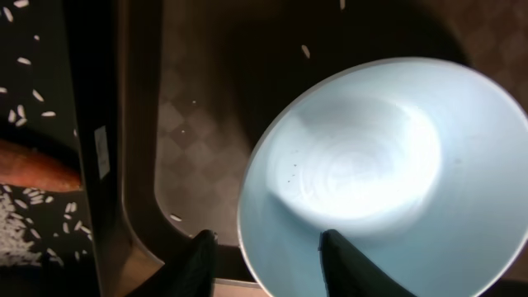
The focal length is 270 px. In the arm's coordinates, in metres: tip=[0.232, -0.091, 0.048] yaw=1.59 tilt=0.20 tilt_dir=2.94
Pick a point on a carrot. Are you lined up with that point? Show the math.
Carrot: at (30, 170)
Going straight down, the gripper lands at: (261, 202)
Error right in the image: about -0.110 m
Error up in the image: about 0.014 m
Image right, in the arm's axes = (cos(yaw), sin(yaw)) = (cos(1.59), sin(1.59)) = (-0.019, 1.000)
Image up, in the arm's axes = (-sin(yaw), cos(yaw)) = (-1.000, -0.019)
Move = error right * image right + error up * image up = -0.110 * (-0.019, 1.000) + 0.014 * (-1.000, -0.019) = (-0.012, -0.110) m
Goal = tip + move = (0.232, -0.091) + (-0.012, -0.110) = (0.220, -0.201) m
Distance to move = sqrt((-0.012)^2 + (-0.110)^2) = 0.111 m
Lined up (within 0.02 m)? 0.111 >= 0.02, so no
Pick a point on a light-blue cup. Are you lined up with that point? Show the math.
Light-blue cup: at (389, 163)
Going straight down, the gripper lands at: (261, 202)
Error right in the image: about 0.072 m
Error up in the image: about 0.013 m
Image right, in the arm's axes = (cos(yaw), sin(yaw)) = (cos(1.59), sin(1.59)) = (-0.019, 1.000)
Image up, in the arm's axes = (-sin(yaw), cos(yaw)) = (-1.000, -0.019)
Move = error right * image right + error up * image up = 0.072 * (-0.019, 1.000) + 0.013 * (-1.000, -0.019) = (-0.014, 0.072) m
Goal = tip + move = (0.232, -0.091) + (-0.014, 0.072) = (0.218, -0.019) m
Distance to move = sqrt((-0.014)^2 + 0.072^2) = 0.073 m
Lined up (within 0.02 m)? 0.073 >= 0.02, so no
